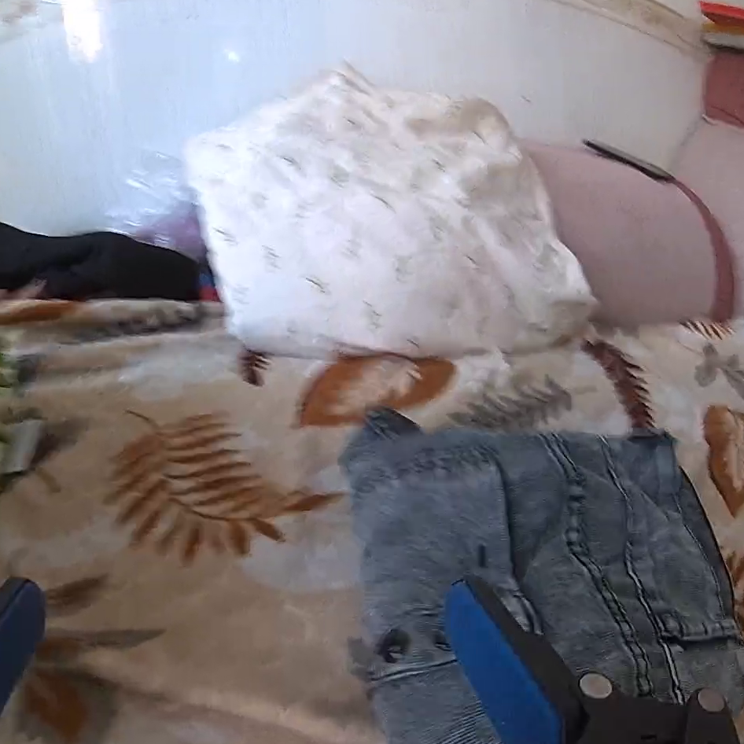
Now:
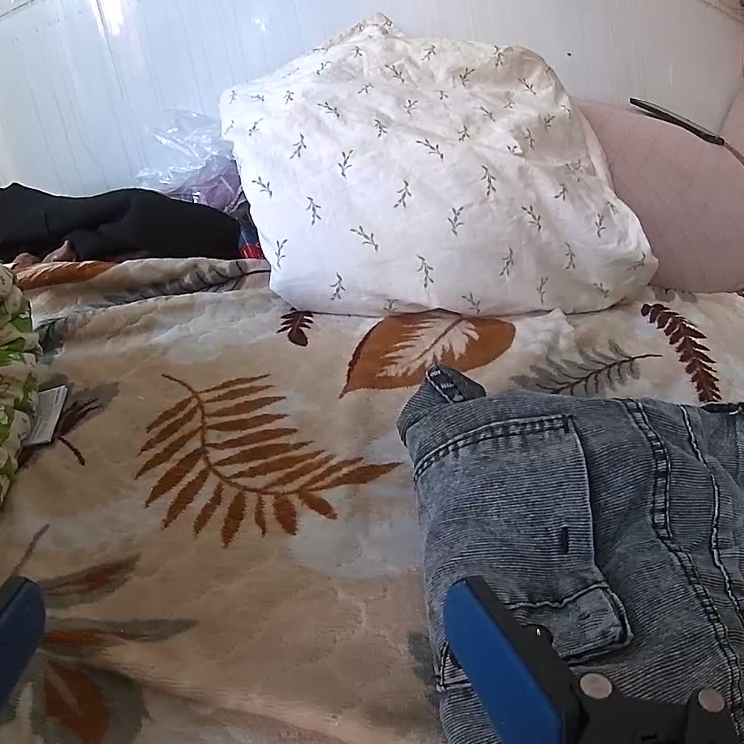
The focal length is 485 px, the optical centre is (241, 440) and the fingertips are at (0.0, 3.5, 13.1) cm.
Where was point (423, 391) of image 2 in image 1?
[361, 429]
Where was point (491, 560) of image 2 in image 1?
[418, 573]
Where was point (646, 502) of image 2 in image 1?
[561, 522]
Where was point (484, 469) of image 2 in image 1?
[412, 498]
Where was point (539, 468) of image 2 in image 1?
[461, 495]
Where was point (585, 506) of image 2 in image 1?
[502, 527]
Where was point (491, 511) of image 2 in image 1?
[418, 532]
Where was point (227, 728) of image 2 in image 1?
[191, 722]
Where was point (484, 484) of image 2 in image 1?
[412, 510]
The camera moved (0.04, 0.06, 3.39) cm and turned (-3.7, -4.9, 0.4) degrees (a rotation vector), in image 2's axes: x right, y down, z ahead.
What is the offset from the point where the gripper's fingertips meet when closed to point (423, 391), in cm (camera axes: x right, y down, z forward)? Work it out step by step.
In image 1: (361, 429)
Lens distortion: too large to triangulate
Depth by eye ≈ 23.7 cm
Right of the camera ≈ 9.4 cm
Down from the camera ≈ -2.5 cm
Offset = (right, down, depth) − fingertips = (9.4, -2.5, 23.7) − (0.0, 3.5, 13.1) = (9.4, -6.0, 10.6) cm
Would closing now pinch that exact spot? no
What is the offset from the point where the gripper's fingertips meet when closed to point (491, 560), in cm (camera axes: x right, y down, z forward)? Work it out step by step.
In image 1: (418, 573)
Lens distortion: too large to triangulate
Depth by eye ≈ 16.2 cm
Right of the camera ≈ 9.5 cm
Down from the camera ≈ 4.5 cm
Offset = (right, down, depth) − fingertips = (9.5, 4.5, 16.2) − (0.0, 3.5, 13.1) = (9.5, 1.0, 3.1) cm
Would closing now pinch that exact spot? no
